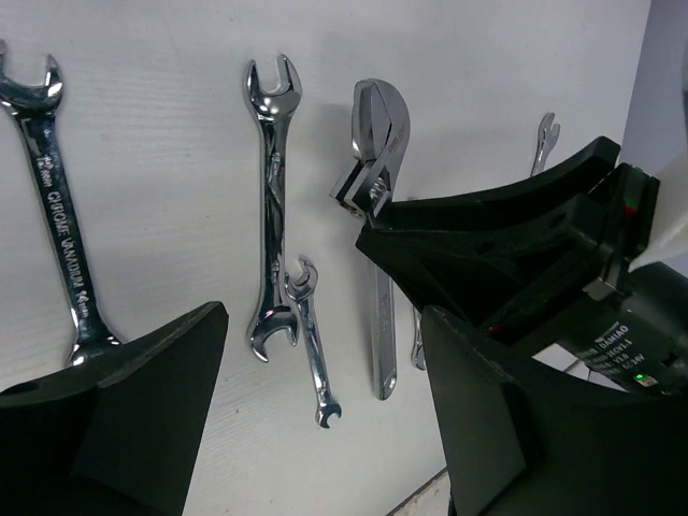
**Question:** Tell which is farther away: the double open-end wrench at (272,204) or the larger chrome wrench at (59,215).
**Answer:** double open-end wrench

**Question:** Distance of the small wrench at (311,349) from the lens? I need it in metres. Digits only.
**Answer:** 0.284

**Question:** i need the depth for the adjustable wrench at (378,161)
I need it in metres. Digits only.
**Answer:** 0.220

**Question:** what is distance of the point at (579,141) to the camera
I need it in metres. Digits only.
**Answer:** 0.473

